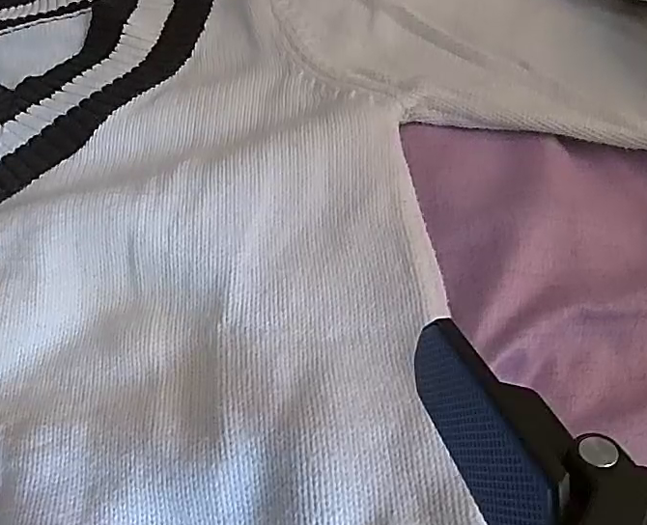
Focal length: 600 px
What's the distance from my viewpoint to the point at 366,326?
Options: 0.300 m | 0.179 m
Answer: 0.179 m
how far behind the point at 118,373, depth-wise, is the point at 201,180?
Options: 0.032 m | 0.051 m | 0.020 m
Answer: 0.032 m
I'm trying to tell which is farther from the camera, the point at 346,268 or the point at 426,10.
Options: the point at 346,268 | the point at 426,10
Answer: the point at 426,10
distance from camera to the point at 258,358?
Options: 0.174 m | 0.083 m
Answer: 0.174 m
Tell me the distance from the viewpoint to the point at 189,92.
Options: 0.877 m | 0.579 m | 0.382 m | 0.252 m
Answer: 0.252 m
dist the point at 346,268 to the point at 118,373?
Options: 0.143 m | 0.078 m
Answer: 0.078 m
